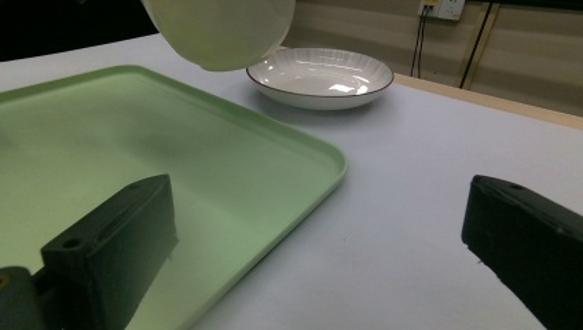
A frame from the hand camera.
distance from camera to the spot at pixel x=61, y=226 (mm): 194
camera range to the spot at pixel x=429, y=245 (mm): 189
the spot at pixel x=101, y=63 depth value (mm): 463
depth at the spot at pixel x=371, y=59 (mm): 402
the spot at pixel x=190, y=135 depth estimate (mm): 285
